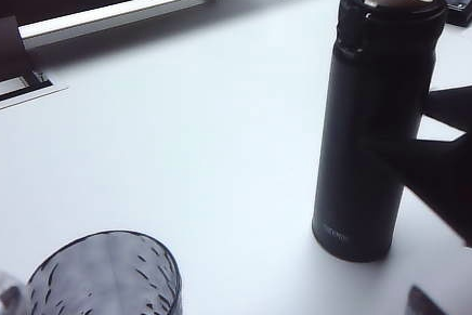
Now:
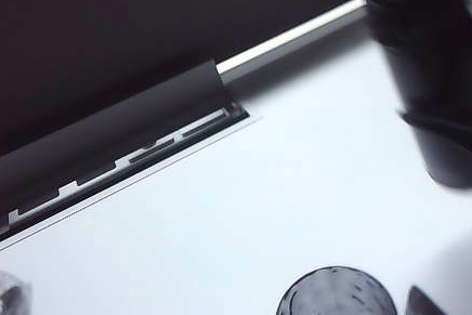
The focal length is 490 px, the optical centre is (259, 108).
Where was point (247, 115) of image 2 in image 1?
[49, 84]
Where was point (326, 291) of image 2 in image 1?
[101, 264]
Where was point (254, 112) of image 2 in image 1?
[60, 81]
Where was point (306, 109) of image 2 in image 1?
[122, 84]
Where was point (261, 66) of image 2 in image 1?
[77, 36]
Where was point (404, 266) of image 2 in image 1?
[204, 247]
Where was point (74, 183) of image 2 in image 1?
out of view
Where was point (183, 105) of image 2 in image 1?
out of view
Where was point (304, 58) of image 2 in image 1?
[128, 35]
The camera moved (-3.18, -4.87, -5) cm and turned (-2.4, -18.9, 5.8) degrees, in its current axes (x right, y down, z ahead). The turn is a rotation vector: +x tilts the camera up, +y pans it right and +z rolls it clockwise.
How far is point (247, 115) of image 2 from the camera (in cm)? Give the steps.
Match in image 1: (49, 84)
Lens distortion: small
Without the rotation = (49, 84) rotated by (2.4, 18.9, -5.8) degrees = (220, 78)
Disparity in y = 78 - 115 = -37 px
Pixels from centre = 78 - 108 = -30 px
Depth = (focal length * move down - pixels from centre * move ahead) / disparity = (490 * (-4.87) - (-30) * (-5)) / (-37) = (-2386.3 - 150) / (-37) = -2536.3 / (-37) = 68.5 cm
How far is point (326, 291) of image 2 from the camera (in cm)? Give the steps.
Match in image 1: (101, 264)
Lens distortion: small
Without the rotation = (101, 264) rotated by (2.4, 18.9, -5.8) degrees = (283, 242)
Disparity in y = 242 - 291 = -49 px
Pixels from centre = 242 - 108 = 134 px
Depth = (focal length * move down - pixels from centre * move ahead) / disparity = (490 * (-4.87) - 134 * (-5)) / (-49) = (-2386.3 - (-670)) / (-49) = -1716.3 / (-49) = 35.0 cm
